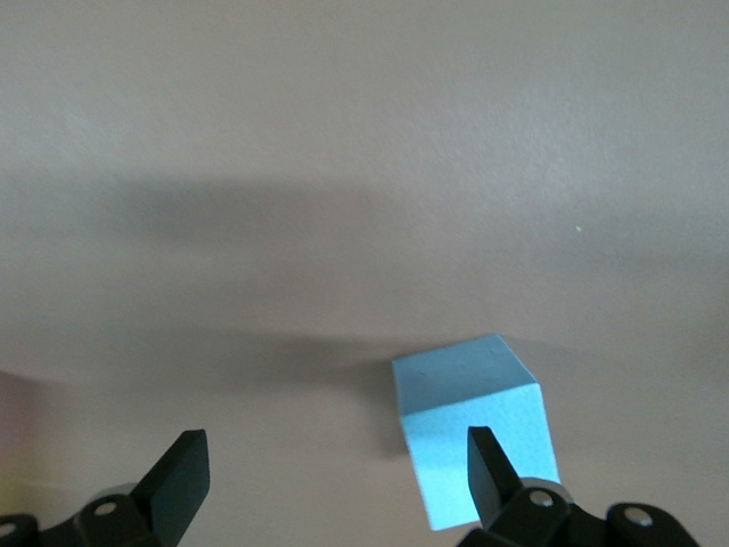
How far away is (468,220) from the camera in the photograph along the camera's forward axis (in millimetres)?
229

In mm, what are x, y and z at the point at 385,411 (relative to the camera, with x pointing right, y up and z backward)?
(10, -78, -250)

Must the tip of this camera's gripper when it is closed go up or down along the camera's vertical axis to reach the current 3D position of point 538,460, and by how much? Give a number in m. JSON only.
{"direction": "down", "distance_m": 0.022}

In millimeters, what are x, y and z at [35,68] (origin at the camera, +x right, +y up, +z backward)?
(-162, 101, -214)

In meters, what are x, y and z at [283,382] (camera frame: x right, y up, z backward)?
(-0.047, -0.060, -0.246)

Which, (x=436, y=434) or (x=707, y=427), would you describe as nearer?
(x=436, y=434)

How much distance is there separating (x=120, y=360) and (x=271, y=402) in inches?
3.42

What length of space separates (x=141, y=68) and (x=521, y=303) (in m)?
0.227

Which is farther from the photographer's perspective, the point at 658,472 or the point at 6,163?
the point at 658,472

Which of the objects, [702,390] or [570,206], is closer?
[570,206]

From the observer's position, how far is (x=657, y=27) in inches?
8.30

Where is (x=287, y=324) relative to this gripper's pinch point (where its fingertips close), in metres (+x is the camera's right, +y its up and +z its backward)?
(-0.032, 0.033, -0.076)

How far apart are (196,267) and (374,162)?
108 millimetres

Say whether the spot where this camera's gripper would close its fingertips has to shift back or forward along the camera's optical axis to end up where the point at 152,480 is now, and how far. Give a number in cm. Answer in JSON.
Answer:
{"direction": "back", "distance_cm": 4.8}

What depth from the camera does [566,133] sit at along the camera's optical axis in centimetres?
22.0

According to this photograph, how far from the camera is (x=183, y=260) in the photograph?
232 millimetres

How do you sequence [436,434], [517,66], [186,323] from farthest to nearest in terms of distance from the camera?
[186,323]
[517,66]
[436,434]

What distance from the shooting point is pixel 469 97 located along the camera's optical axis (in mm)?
217

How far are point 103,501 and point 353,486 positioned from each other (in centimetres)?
17.9

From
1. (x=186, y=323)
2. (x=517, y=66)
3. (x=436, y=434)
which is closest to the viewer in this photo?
(x=436, y=434)

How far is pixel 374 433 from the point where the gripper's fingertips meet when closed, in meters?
0.095

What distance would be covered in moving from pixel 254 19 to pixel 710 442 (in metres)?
0.339

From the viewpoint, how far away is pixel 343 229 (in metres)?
0.229

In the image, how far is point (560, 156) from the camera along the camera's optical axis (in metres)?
0.222

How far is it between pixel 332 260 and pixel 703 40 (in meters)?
0.211

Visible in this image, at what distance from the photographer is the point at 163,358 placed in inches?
9.55

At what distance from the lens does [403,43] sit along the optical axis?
212 mm
